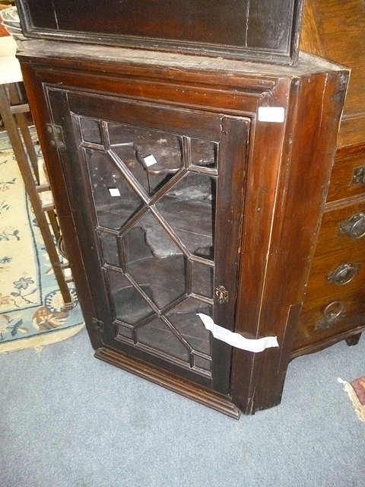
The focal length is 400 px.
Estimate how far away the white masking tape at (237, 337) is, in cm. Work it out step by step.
Edge pixels: (200, 320), (278, 345)
True size ~ 19.3 cm
Apparent size = sqrt((278 - 200)**2 + (345 - 320)**2) = 82 px
Depth = focal length * true size / apparent size = 400 * 19.3 / 82 = 94.1 cm
